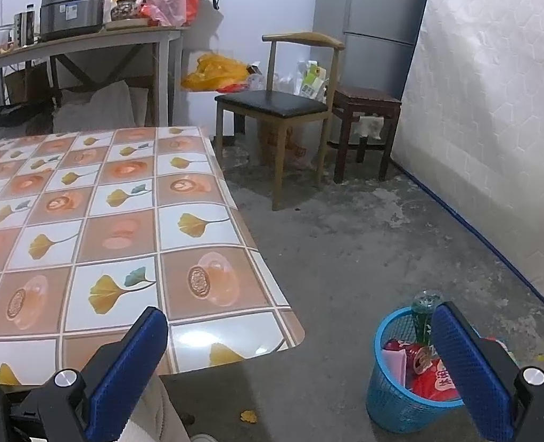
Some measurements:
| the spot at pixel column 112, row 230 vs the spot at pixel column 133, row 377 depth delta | 27.9 centimetres |
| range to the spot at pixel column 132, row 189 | 45.5 centimetres |
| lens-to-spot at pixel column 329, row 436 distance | 57.9 centimetres |
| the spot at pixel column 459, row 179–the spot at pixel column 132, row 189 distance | 140.2 centimetres |
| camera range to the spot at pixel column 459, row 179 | 134.4 centimetres |
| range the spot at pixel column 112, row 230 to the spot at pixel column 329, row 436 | 58.2 centimetres |
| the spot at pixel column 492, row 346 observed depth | 7.5 centimetres |
